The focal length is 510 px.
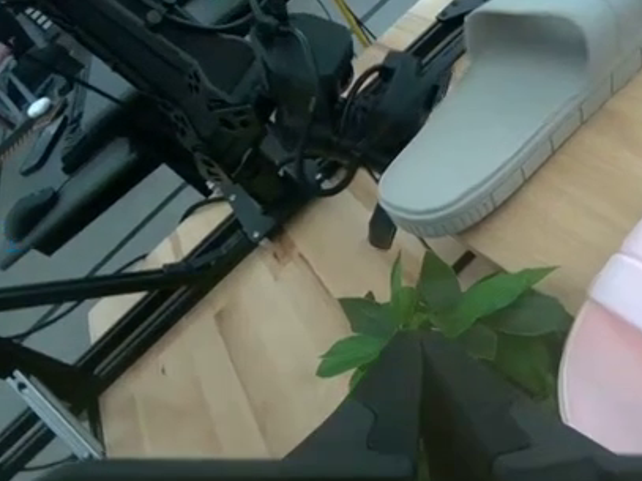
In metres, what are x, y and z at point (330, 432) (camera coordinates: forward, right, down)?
(0.062, 0.001, 0.024)

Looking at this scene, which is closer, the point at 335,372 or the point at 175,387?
the point at 335,372

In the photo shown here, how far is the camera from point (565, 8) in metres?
0.264

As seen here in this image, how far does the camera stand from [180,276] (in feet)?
2.178

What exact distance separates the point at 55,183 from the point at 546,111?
39.03 inches

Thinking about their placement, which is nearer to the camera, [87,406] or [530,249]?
[530,249]

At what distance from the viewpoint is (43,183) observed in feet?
3.579

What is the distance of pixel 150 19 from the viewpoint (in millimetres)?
462

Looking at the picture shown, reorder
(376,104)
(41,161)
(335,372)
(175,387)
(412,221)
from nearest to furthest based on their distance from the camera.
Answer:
1. (335,372)
2. (412,221)
3. (376,104)
4. (175,387)
5. (41,161)

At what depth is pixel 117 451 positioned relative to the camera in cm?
61.7

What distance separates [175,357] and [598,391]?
55.0cm

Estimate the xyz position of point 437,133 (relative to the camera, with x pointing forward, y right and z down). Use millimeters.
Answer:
(332, 77, -70)

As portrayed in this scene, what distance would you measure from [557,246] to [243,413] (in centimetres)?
38.1

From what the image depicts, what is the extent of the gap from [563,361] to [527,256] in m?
0.080

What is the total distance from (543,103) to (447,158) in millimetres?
64

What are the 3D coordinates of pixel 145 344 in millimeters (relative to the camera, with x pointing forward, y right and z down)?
(694, -228, 138)

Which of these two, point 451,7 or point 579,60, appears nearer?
point 579,60

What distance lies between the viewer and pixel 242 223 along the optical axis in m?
0.685

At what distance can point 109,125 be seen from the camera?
36.28 inches

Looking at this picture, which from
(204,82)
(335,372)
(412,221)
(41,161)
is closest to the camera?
(335,372)

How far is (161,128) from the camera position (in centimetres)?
94.7

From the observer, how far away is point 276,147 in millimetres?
652

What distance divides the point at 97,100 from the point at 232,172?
45.7 cm
